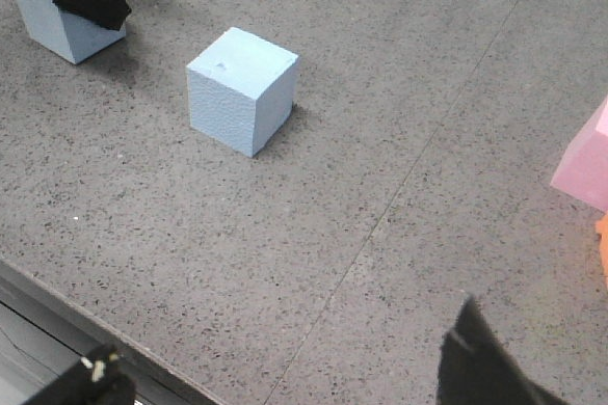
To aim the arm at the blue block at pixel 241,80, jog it 1.1 inches to the left and 1.9 inches up.
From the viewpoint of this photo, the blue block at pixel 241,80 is 14.3 inches away.
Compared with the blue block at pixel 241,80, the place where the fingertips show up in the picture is lower.
